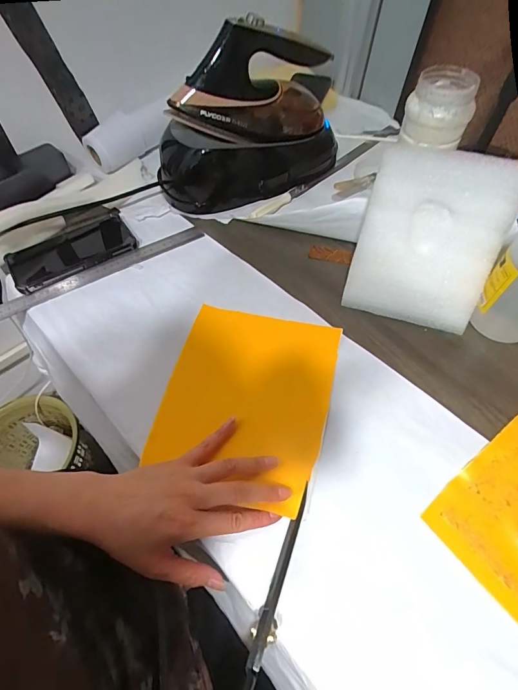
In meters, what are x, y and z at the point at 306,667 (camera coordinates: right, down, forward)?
(0.037, 0.251, 0.282)

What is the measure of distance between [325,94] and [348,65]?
59 mm

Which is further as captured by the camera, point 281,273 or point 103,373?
point 281,273

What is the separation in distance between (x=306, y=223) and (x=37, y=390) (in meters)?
0.813

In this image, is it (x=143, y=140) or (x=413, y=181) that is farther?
(x=143, y=140)

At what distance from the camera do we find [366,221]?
16.71 inches

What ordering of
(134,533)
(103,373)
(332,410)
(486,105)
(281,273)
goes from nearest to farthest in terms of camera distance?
1. (134,533)
2. (332,410)
3. (103,373)
4. (281,273)
5. (486,105)

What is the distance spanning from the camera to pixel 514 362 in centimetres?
41.3

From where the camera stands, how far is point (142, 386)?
412 mm

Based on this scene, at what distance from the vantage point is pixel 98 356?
1.455 feet

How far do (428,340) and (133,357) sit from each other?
35.6 cm

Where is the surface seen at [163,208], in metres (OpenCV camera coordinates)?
(-0.151, -0.217, 0.574)

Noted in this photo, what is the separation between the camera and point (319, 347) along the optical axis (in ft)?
1.382

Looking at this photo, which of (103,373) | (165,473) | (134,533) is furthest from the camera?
(103,373)

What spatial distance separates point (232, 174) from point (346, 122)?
33.6 cm

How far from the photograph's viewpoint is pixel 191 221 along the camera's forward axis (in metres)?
0.565

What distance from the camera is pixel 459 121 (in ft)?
1.434

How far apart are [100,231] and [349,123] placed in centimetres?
54.9

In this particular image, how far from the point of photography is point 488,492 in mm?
338

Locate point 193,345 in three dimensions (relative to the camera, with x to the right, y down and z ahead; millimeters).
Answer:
(-78, 1, 434)

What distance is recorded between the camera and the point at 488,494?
337 mm

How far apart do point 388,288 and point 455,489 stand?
229 mm

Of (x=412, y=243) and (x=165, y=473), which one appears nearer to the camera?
(x=165, y=473)
